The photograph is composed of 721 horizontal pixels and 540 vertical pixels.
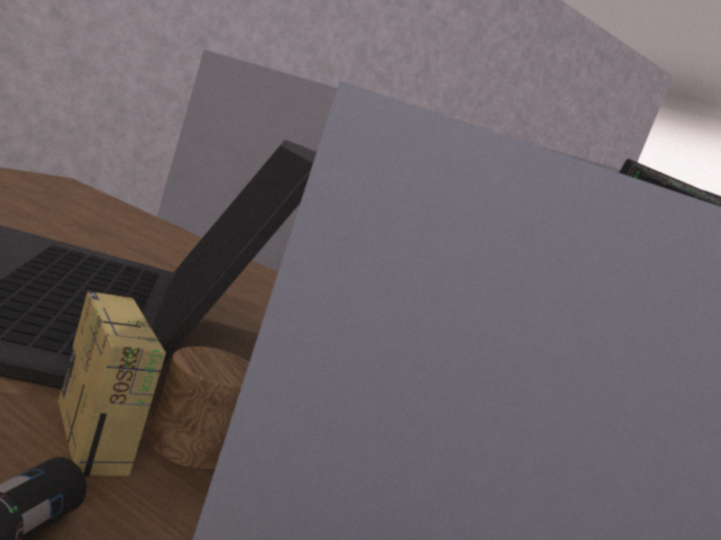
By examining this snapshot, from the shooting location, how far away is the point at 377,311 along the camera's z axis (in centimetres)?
22.9

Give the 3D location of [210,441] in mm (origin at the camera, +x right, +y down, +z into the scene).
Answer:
(-86, 98, 356)

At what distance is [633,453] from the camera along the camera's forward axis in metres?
0.224

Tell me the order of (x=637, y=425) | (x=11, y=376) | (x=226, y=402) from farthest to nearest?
1. (x=11, y=376)
2. (x=226, y=402)
3. (x=637, y=425)

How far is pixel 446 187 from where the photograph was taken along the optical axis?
0.723 ft

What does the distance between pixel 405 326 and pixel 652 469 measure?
10.2 cm

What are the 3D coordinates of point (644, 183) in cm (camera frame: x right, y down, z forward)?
(9.7, -3.0, 21.2)

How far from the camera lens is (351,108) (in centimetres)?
22.1

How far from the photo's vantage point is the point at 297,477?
0.241 m

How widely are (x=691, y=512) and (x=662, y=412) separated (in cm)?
3.9

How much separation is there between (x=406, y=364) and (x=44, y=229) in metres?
0.652

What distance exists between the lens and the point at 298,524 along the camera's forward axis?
244 millimetres

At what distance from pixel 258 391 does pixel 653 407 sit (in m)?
0.144

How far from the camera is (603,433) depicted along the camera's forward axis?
22.5 cm

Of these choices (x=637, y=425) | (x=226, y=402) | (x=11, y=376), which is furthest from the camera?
(x=11, y=376)

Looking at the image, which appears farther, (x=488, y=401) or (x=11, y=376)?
(x=11, y=376)

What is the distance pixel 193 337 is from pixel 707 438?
436mm

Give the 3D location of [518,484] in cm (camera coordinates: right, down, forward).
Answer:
(5.9, 8.0, 23.1)

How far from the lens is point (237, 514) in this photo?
0.247m

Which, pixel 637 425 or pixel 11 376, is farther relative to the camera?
pixel 11 376

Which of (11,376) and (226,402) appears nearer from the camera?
(226,402)

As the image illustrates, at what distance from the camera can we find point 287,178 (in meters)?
0.452

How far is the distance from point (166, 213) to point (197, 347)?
1.044 meters
